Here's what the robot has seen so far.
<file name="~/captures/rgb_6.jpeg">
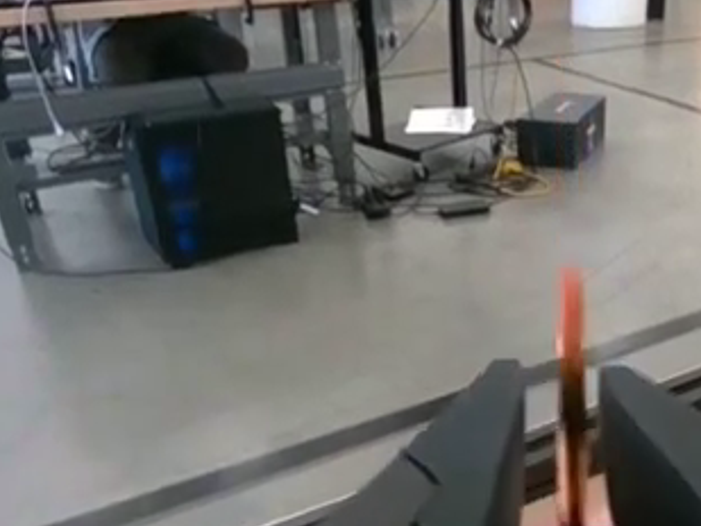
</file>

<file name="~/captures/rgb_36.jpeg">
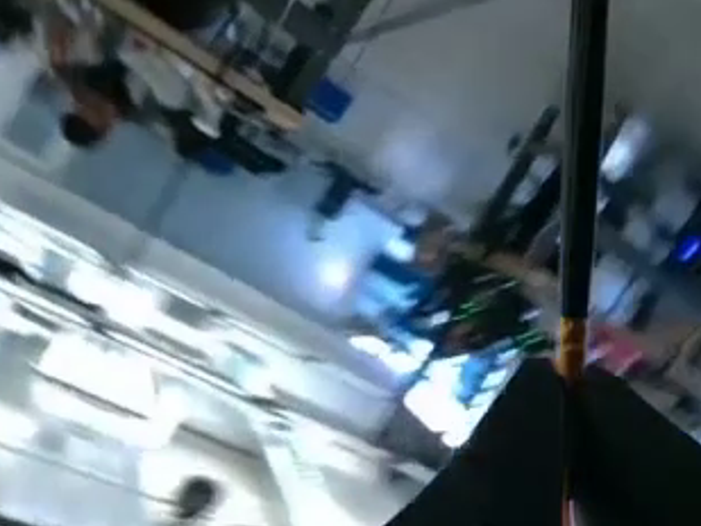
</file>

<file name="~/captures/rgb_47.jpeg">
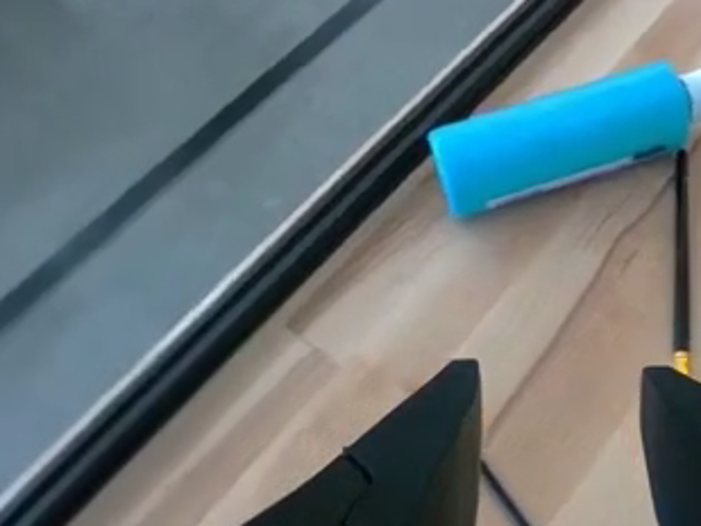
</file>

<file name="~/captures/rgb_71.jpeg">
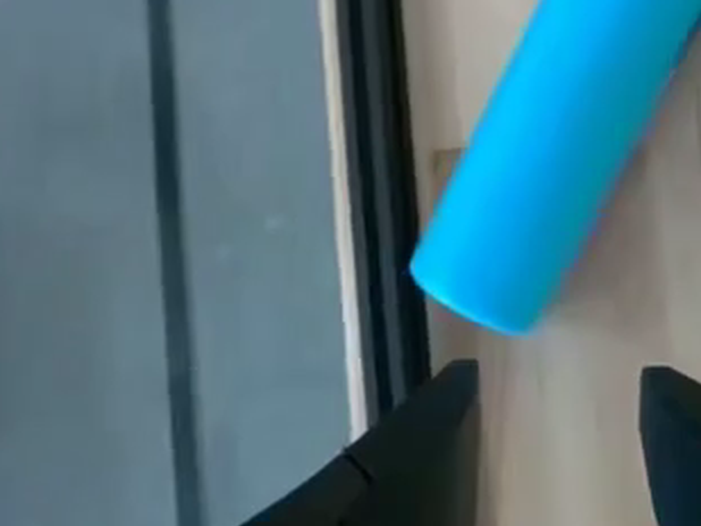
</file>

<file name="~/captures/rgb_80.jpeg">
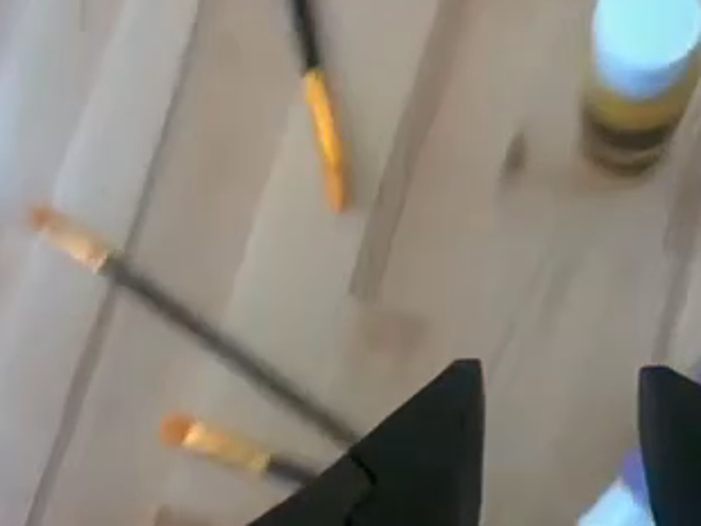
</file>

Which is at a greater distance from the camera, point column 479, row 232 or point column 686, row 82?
Point column 479, row 232

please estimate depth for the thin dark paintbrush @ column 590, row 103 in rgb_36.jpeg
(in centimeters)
10 cm

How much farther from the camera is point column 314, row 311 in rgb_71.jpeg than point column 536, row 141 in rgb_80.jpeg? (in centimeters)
115 cm

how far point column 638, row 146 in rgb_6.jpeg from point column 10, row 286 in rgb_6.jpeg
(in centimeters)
254 cm

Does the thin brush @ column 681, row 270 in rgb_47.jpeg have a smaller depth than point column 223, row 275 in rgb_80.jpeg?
No

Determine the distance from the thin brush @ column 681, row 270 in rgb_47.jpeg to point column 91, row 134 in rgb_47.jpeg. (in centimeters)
177 cm

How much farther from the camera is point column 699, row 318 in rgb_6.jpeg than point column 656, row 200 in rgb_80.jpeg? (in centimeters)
164 cm

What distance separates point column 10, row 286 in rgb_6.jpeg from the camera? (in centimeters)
257 cm

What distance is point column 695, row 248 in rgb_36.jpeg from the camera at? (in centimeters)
298 cm

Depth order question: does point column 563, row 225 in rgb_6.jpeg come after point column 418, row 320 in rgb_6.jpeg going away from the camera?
Yes

